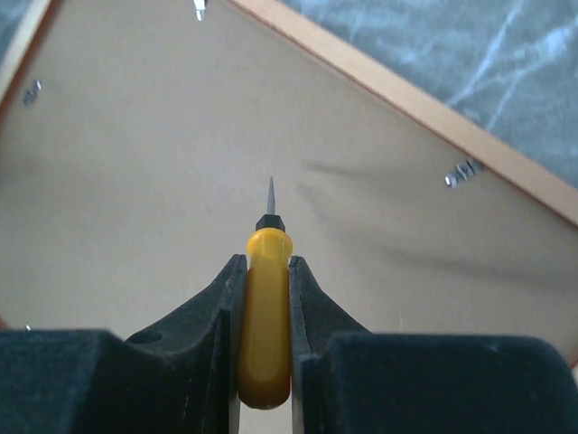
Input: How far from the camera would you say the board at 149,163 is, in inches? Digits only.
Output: 10.8
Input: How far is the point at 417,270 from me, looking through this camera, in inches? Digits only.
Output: 9.1
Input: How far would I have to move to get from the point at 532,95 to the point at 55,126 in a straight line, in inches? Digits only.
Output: 12.7
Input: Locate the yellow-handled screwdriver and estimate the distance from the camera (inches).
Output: 263,316, 4.2 in
